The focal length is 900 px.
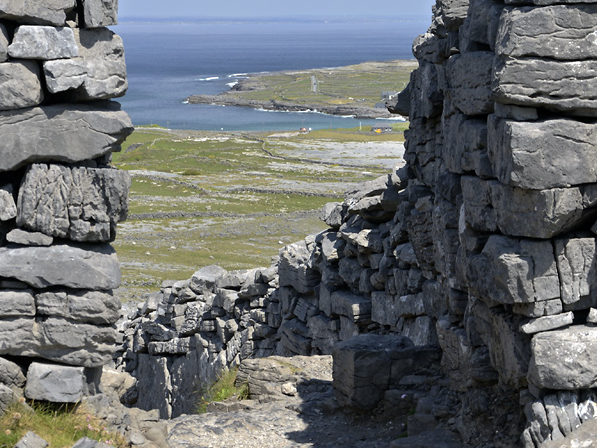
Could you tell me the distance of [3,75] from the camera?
928 cm

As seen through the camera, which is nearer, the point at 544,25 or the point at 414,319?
the point at 544,25

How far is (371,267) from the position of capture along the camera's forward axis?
19558mm

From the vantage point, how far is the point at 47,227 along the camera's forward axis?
9.85 m

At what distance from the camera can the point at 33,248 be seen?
32.4 feet

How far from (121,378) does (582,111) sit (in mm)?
9051

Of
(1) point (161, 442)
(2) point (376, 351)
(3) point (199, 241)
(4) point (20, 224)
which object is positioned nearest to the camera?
(4) point (20, 224)

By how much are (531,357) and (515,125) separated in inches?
110

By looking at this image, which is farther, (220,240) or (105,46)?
(220,240)

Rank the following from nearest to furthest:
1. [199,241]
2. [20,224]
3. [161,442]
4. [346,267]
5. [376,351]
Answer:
1. [20,224]
2. [161,442]
3. [376,351]
4. [346,267]
5. [199,241]

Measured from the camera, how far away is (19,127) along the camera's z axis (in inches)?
373

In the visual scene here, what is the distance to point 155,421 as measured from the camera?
13.8 m

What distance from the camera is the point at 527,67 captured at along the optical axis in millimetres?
10122

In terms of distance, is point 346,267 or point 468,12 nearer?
point 468,12

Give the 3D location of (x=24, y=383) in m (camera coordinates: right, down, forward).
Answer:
(-3.11, 1.81, 10.13)

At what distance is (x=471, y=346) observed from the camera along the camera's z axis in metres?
13.6

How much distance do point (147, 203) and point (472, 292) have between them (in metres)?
56.4

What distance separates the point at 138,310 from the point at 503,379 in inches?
669

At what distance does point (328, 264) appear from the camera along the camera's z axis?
20844 millimetres

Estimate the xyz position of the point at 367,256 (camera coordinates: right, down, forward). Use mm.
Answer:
(1506, 710, 19755)

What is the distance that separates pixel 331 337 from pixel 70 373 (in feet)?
35.9

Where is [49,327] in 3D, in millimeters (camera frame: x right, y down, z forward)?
(-2770, 1151, 9945)

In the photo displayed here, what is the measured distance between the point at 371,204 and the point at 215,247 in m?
32.2
